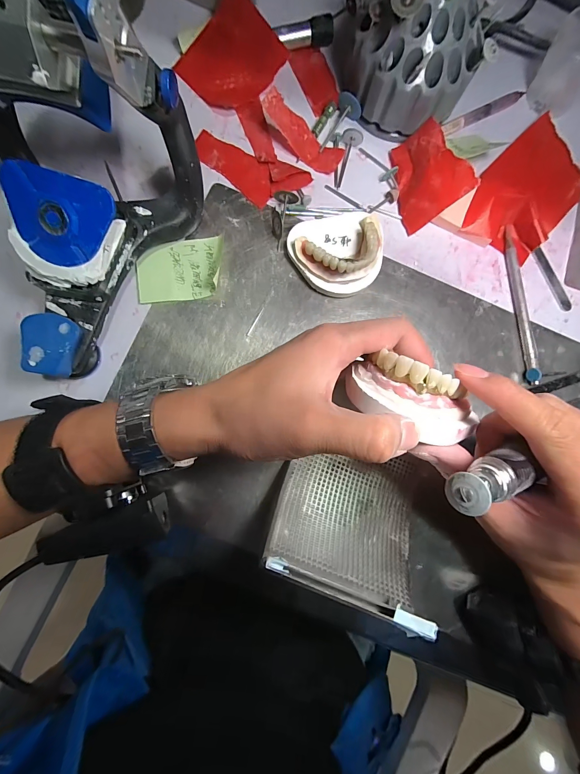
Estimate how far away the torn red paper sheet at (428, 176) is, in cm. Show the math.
Edges: (401, 222), (473, 168)
True size ≈ 7.5 cm
Apparent size = √((473 - 401)² + (222 - 168)²) = 90 px
Focal length ≈ 310 px
Distance from the camera = focal length · true size / apparent size = 310 · 7.5 / 90 = 25.8 cm
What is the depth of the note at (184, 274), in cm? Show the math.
Edges: (136, 270), (220, 270)
True size ≈ 6.8 cm
Apparent size = 220 - 136 = 84 px
Distance from the camera = focal length · true size / apparent size = 310 · 6.8 / 84 = 25.1 cm
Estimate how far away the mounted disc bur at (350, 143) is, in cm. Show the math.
Edges: (361, 131), (335, 185)
True size ≈ 5.2 cm
Apparent size = √((361 - 335)² + (185 - 131)²) = 60 px
Distance from the camera = focal length · true size / apparent size = 310 · 5.2 / 60 = 26.9 cm
